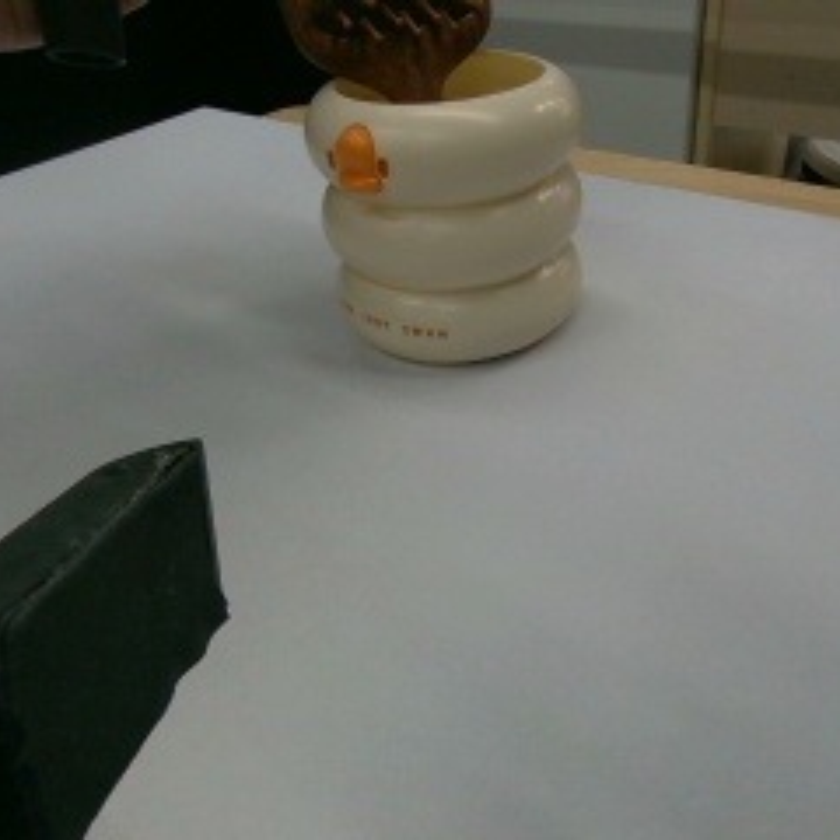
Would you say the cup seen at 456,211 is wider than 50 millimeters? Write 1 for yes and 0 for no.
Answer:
1
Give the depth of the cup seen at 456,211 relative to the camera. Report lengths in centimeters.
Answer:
I'd estimate 26.5 centimeters.
